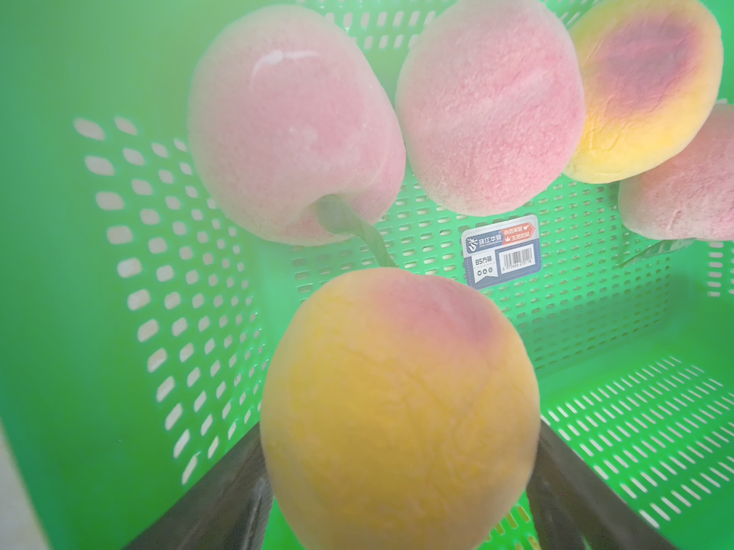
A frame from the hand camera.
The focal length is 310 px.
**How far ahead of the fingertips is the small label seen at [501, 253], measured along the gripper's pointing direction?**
about 104 mm

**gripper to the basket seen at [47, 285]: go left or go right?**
left

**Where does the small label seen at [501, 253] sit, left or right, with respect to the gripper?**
right

